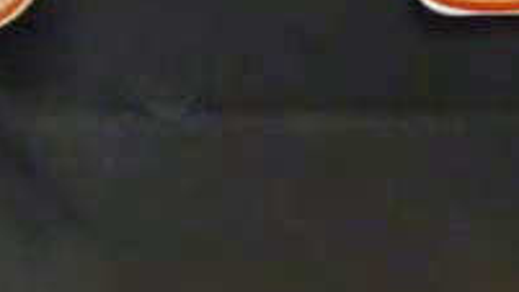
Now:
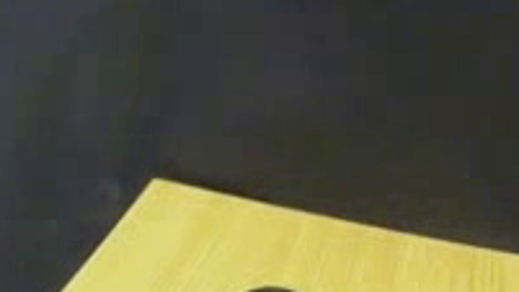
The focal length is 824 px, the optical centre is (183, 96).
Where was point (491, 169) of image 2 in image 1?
out of view
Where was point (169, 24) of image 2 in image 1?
out of view
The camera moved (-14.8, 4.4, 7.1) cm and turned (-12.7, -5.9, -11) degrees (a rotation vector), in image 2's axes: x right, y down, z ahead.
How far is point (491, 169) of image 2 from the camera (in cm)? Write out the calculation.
Match in image 1: out of view, so can't triangulate
Depth ≈ 57.6 cm
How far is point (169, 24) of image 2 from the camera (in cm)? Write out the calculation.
Match in image 1: out of view, so can't triangulate
Depth ≈ 60.6 cm
